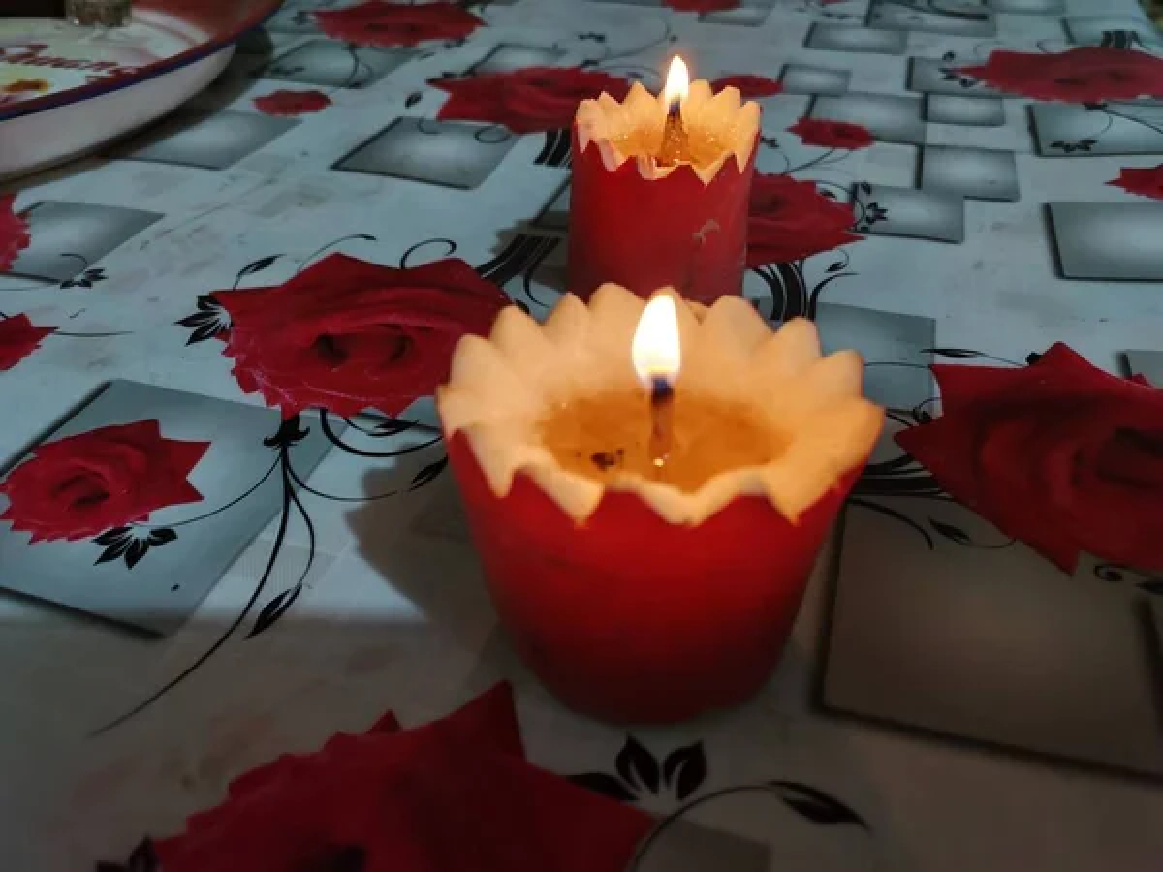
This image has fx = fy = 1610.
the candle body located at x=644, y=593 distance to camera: 23.0 cm.
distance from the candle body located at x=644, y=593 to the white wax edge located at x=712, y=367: 4.3 cm.
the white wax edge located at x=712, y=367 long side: 6.7 cm.
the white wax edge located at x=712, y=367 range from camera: 25.5 cm.
